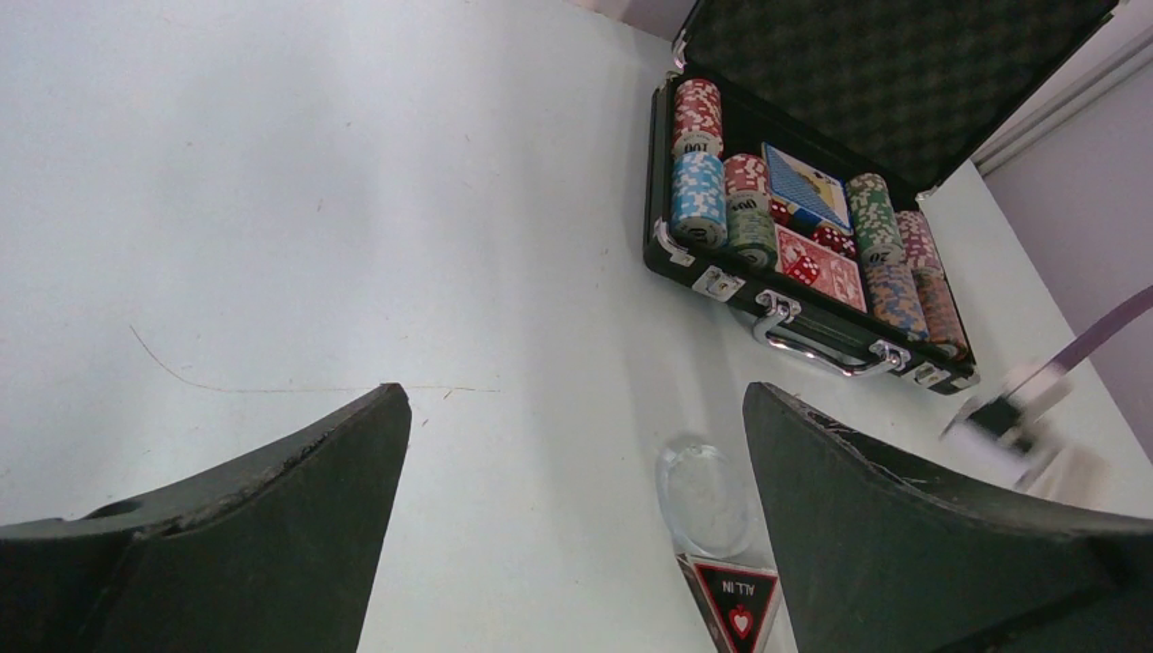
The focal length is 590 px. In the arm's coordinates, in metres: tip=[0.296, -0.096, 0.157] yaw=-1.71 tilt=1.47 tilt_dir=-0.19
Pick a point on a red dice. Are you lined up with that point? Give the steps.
Red dice: pixel (802, 271)
Where the gripper would land, going straight down: (434, 532)
Offset right in the image ≈ 0.242 m
Offset up in the image ≈ 0.207 m
Image right, in the arm's axes = (cos(yaw), sin(yaw)) = (cos(-1.71), sin(-1.71)) = (-0.139, -0.990)
Image up, in the arm's axes = (-sin(yaw), cos(yaw)) = (0.990, -0.139)
Move = offset right × image right + offset up × image up = 0.242 × (-0.139, -0.990) + 0.207 × (0.990, -0.139) = (0.171, -0.268) m
New position = tip + move = (0.296, -0.096) + (0.171, -0.268) = (0.467, -0.364) m
Length of the move = √(0.171² + (-0.268)²) = 0.318 m
Lined up (within 0.02 m)? 0.318 ≥ 0.02, so no
